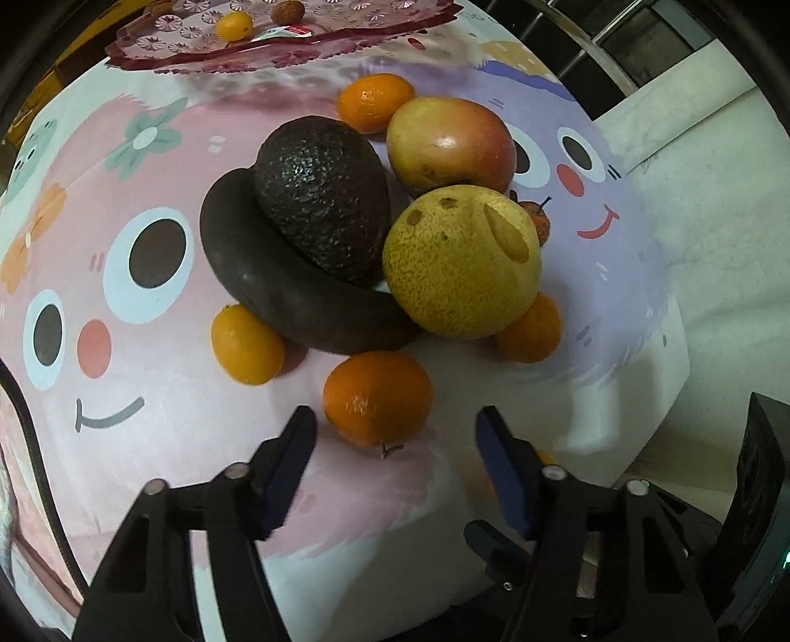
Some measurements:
Question: Using depth, how far is the tangerine located at x=377, y=397 from the yellow pear located at x=458, y=261? I need it in centimeters.
Answer: 5.6

Question: I'm curious how wide the tangerine is. I need it in centimeters.
Answer: 4.3

Question: Taking depth into account, what's the distance between the red apple located at x=449, y=146 and the dark banana located at x=277, y=286? I need it in centimeters.
Answer: 9.4

Question: Camera-to-yellow pear range? I need it in centimeters.
Answer: 9.8

Question: What is the Euclidean distance between the cartoon tablecloth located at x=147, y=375 and the avocado located at x=321, y=197? I need it in centimeters.
Answer: 12.8

